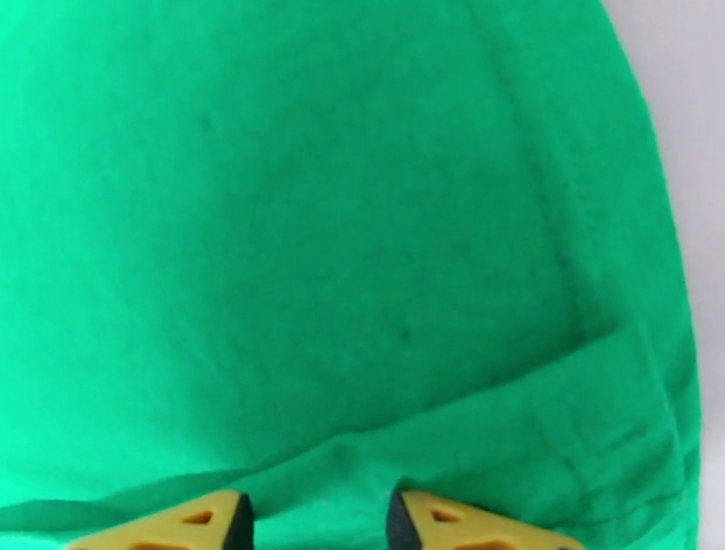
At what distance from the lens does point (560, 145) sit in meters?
0.066

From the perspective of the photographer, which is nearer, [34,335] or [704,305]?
[704,305]

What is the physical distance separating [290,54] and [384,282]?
39mm

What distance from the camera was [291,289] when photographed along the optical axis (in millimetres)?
81

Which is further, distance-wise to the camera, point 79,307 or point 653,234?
point 79,307

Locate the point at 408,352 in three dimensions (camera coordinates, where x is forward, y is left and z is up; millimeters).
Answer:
(79, -8, -13)

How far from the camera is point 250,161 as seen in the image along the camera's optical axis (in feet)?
0.254

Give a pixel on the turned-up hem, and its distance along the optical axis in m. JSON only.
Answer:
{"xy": [520, 424], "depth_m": 0.077}

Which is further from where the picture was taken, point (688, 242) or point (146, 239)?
point (146, 239)

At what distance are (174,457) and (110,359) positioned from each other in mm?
25

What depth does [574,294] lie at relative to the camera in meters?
0.071

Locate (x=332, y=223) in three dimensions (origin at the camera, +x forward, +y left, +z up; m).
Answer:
(0.077, 0.005, 0.008)

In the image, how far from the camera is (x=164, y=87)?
0.077 metres

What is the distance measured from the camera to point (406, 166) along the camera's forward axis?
72mm

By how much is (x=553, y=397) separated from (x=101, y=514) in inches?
4.48

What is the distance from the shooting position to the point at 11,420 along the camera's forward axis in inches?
4.15

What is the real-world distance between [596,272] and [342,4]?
5.7 centimetres

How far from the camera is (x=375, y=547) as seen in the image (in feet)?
0.289
